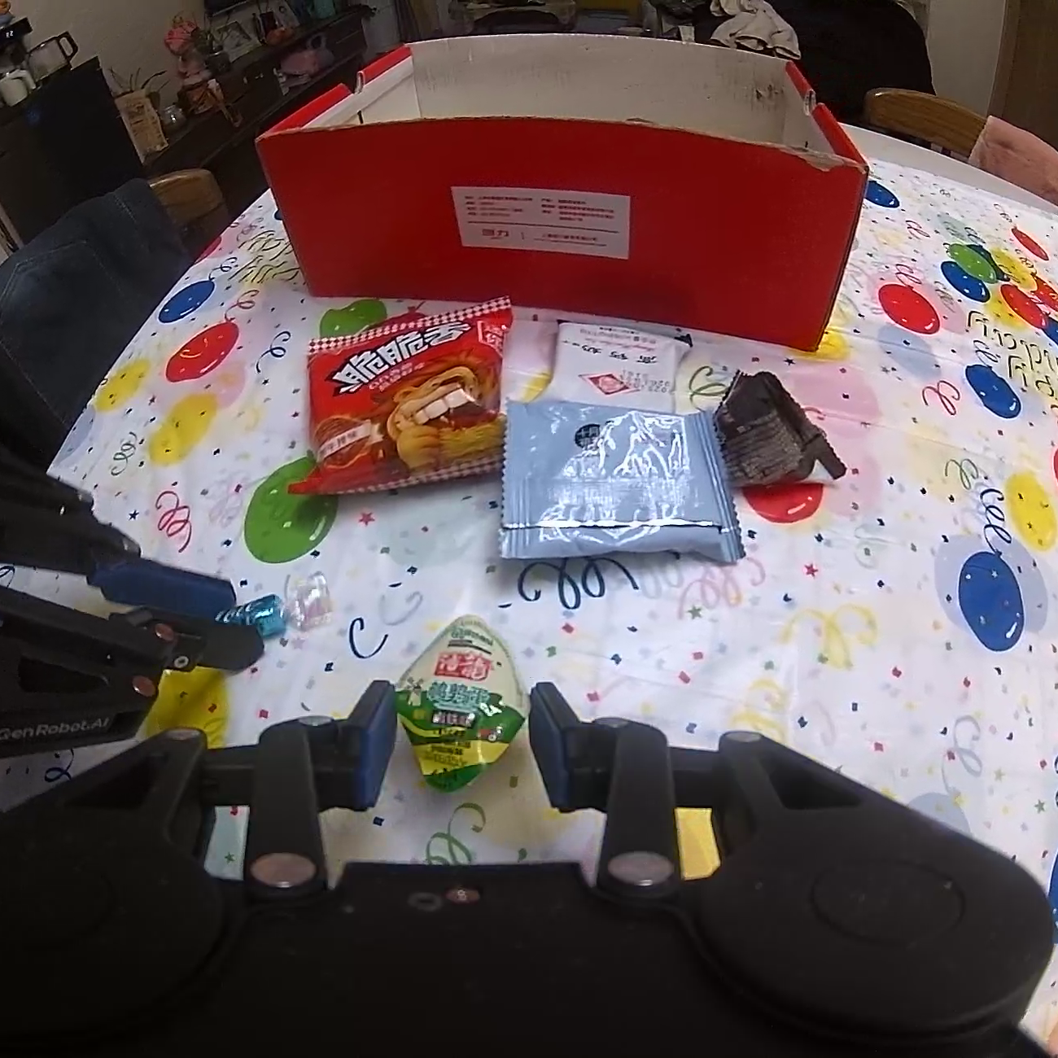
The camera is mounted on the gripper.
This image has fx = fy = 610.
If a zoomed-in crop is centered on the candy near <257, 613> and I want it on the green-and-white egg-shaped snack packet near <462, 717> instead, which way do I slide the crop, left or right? right
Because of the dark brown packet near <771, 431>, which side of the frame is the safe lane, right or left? left
